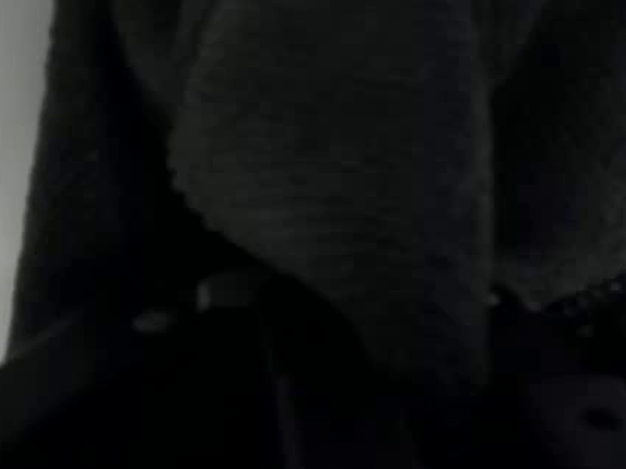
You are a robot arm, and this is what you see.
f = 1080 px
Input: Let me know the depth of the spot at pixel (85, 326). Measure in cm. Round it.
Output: About 12 cm.
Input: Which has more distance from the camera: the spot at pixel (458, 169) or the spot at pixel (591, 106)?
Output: The spot at pixel (591, 106).
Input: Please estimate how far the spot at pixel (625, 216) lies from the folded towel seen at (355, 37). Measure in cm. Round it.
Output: About 5 cm.
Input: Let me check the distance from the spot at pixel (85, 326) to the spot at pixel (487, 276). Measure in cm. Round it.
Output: About 4 cm.
